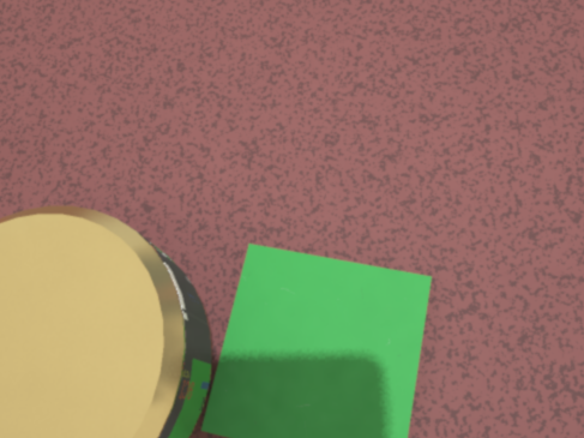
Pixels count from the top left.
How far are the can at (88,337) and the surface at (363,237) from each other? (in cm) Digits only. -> 8.7
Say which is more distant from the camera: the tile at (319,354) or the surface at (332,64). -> surface at (332,64)
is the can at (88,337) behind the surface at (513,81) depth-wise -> No
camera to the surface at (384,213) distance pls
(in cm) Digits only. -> 18.0
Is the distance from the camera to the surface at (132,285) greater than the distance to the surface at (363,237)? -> No
